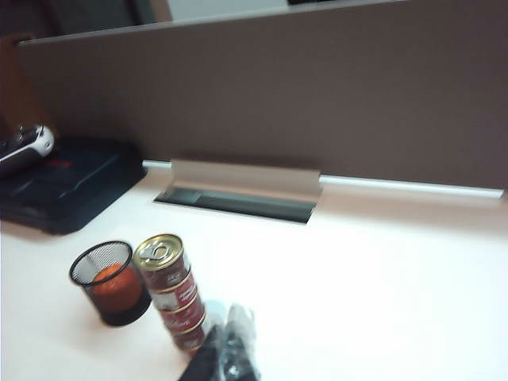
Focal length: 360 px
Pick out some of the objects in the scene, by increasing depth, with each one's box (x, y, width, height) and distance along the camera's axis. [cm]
red tin can: [133, 234, 57, 57], 38.5 cm
red tin can: [150, 271, 48, 40], 40.8 cm
red tin can: [160, 293, 45, 41], 42.8 cm
red tin can: [172, 314, 34, 38], 44.7 cm
black mesh cup: [69, 241, 82, 85], 54.6 cm
black case: [0, 138, 146, 96], 75.8 cm

